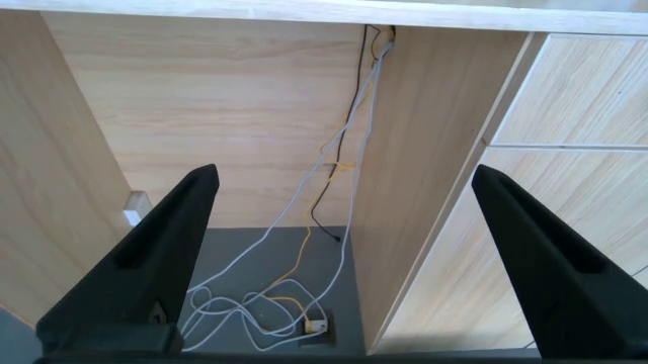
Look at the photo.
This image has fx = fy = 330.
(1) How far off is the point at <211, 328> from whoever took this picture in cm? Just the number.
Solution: 104.1
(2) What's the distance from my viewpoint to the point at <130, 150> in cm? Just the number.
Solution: 97.7
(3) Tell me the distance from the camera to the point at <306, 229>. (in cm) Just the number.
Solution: 125.5
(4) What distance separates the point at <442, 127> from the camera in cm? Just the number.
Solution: 49.0
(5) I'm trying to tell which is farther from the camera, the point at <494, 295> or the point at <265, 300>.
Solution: point at <265, 300>
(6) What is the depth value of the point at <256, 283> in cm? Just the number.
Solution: 112.3
